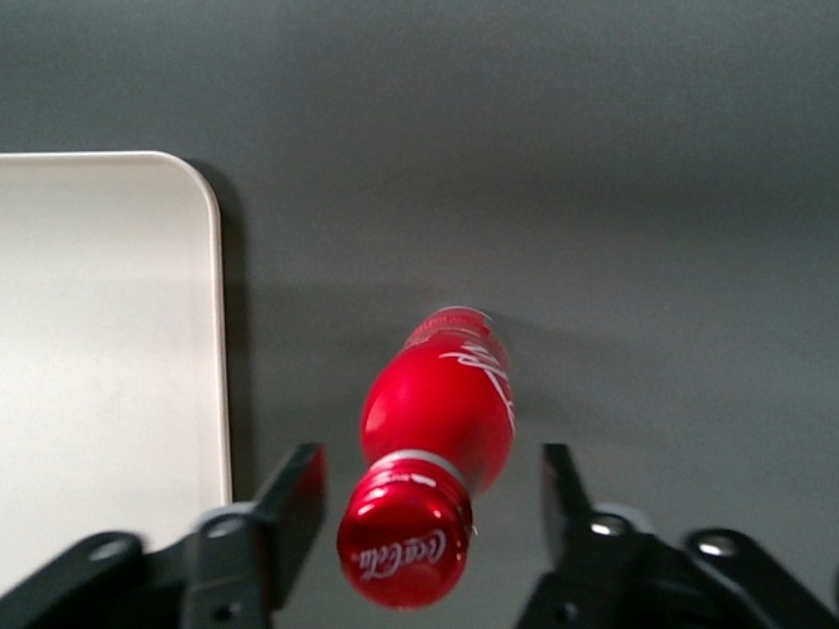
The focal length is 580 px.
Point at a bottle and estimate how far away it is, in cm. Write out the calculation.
Location: (439, 408)
Opposite edges: (360, 431), (492, 482)
Size in the image = sqrt((492 - 360)^2 + (482 - 431)^2) = 142 px
Physical size ≈ 3.9 cm
Depth = focal length * physical size / size in the image = 580 * 3.9 / 142 = 15.9 cm
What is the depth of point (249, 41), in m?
0.295
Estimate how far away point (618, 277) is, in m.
0.292
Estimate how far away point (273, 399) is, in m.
0.307
